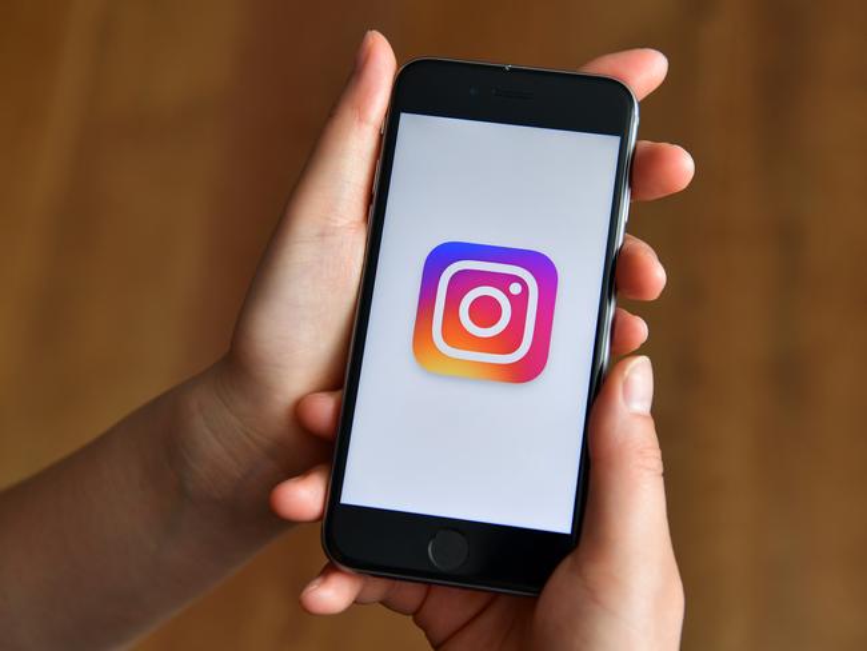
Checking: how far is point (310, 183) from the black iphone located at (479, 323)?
around 62mm
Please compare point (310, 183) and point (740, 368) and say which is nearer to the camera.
point (310, 183)
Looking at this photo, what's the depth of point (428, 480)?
around 447mm
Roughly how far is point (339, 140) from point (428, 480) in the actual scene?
around 98mm
